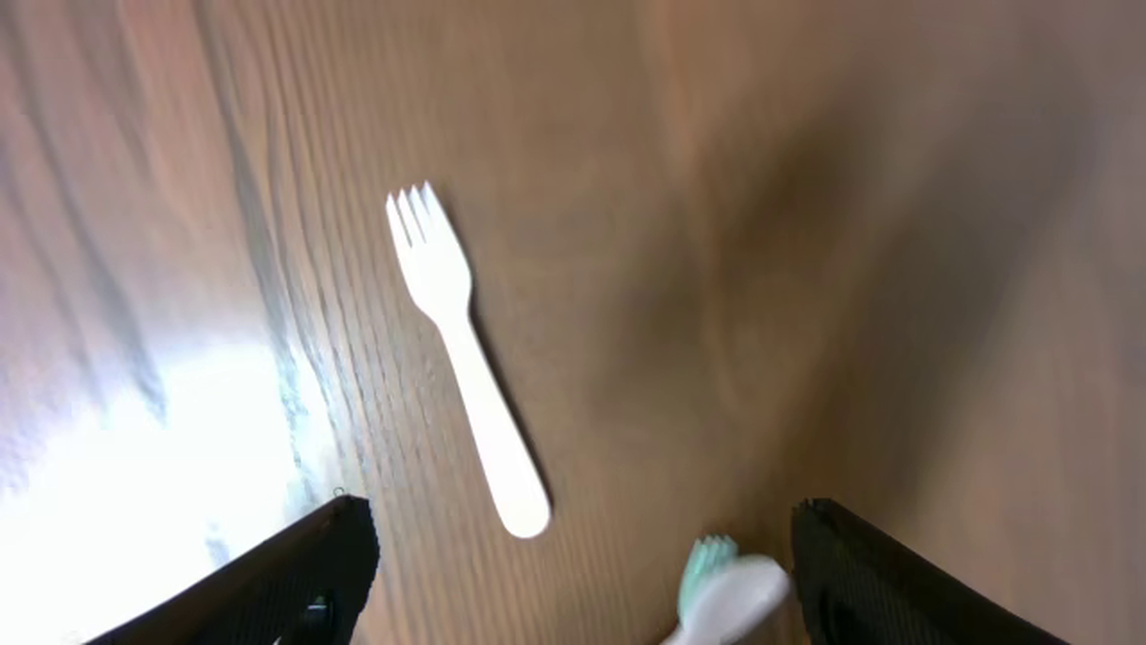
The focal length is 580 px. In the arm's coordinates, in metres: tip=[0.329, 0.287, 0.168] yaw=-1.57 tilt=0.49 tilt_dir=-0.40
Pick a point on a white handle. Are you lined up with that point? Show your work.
White handle: at (507, 464)
Where the gripper would land: (497, 395)
Gap right in the image ≈ 0.004 m
Gap up in the image ≈ -0.032 m
Image right, in the arm's axes = (cos(yaw), sin(yaw)) = (cos(-1.57), sin(-1.57)) = (0.001, -1.000)
Image up, in the arm's axes = (-sin(yaw), cos(yaw)) = (1.000, 0.001)
Move = gap right * image right + gap up * image up = 0.004 * (0.001, -1.000) + (-0.032) * (1.000, 0.001) = (-0.032, -0.004) m
Target = tip + move = (0.329, 0.287) + (-0.032, -0.004) = (0.297, 0.283) m
Distance to move = sqrt((-0.032)^2 + (-0.004)^2) = 0.032 m
Lined up (within 0.02 m)? 0.032 >= 0.02, so no
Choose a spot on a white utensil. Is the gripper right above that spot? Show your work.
White utensil: at (742, 592)
Where the gripper would land: (497, 395)
Gap right in the image ≈ 0.118 m
Gap up in the image ≈ -0.098 m
Image right, in the arm's axes = (cos(yaw), sin(yaw)) = (cos(-1.57), sin(-1.57)) = (0.001, -1.000)
Image up, in the arm's axes = (-sin(yaw), cos(yaw)) = (1.000, 0.001)
Move = gap right * image right + gap up * image up = 0.118 * (0.001, -1.000) + (-0.098) * (1.000, 0.001) = (-0.098, -0.118) m
Target = tip + move = (0.329, 0.287) + (-0.098, -0.118) = (0.231, 0.169) m
Distance to move = sqrt((-0.098)^2 + (-0.118)^2) = 0.153 m
Lined up (within 0.02 m)? 0.153 >= 0.02, so no
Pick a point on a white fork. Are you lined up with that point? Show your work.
White fork: at (432, 258)
Where the gripper would land: (497, 395)
Gap right in the image ≈ -0.030 m
Gap up in the image ≈ 0.061 m
Image right, in the arm's axes = (cos(yaw), sin(yaw)) = (cos(-1.57), sin(-1.57)) = (0.001, -1.000)
Image up, in the arm's axes = (-sin(yaw), cos(yaw)) = (1.000, 0.001)
Move = gap right * image right + gap up * image up = -0.030 * (0.001, -1.000) + 0.061 * (1.000, 0.001) = (0.061, 0.030) m
Target = tip + move = (0.329, 0.287) + (0.061, 0.030) = (0.390, 0.317) m
Distance to move = sqrt(0.061^2 + 0.030^2) = 0.068 m
Lined up (within 0.02 m)? 0.068 >= 0.02, so no
